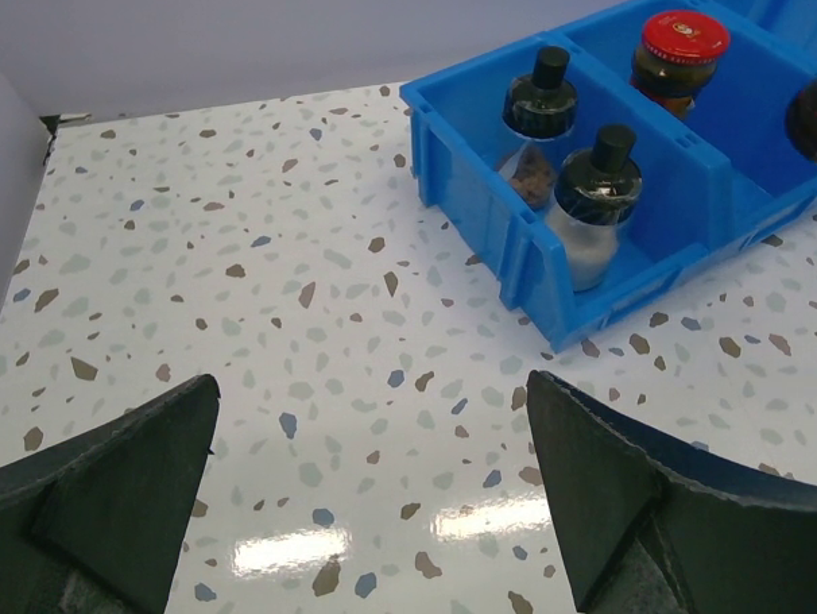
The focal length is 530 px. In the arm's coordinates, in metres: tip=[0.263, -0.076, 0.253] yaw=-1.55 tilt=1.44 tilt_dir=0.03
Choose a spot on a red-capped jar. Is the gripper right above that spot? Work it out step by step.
Red-capped jar: pixel (682, 46)
Where the gripper would land: (408, 536)
Offset right in the image ≈ 0.224 m
Offset up in the image ≈ 0.324 m
Image right, in the arm's axes = (cos(yaw), sin(yaw)) = (cos(-1.55), sin(-1.55)) = (0.021, -1.000)
Image up, in the arm's axes = (-sin(yaw), cos(yaw)) = (1.000, 0.021)
Move = offset right × image right + offset up × image up = 0.224 × (0.021, -1.000) + 0.324 × (1.000, 0.021) = (0.329, -0.217) m
New position = tip + move = (0.263, -0.076) + (0.329, -0.217) = (0.592, -0.293) m
Length of the move = √(0.329² + (-0.217)²) = 0.394 m
Lined up (within 0.02 m)? 0.394 ≥ 0.02, so no
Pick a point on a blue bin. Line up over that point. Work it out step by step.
Blue bin: pixel (724, 176)
Where the gripper would land: (408, 536)
Offset right in the image ≈ 0.236 m
Offset up in the image ≈ 0.218 m
Image right, in the arm's axes = (cos(yaw), sin(yaw)) = (cos(-1.55), sin(-1.55)) = (0.021, -1.000)
Image up, in the arm's axes = (-sin(yaw), cos(yaw)) = (1.000, 0.021)
Move = offset right × image right + offset up × image up = 0.236 × (0.021, -1.000) + 0.218 × (1.000, 0.021) = (0.223, -0.231) m
New position = tip + move = (0.263, -0.076) + (0.223, -0.231) = (0.486, -0.307) m
Length of the move = √(0.223² + (-0.231)²) = 0.321 m
Lined up already (within 0.02 m)? 0.321 ≥ 0.02, so no
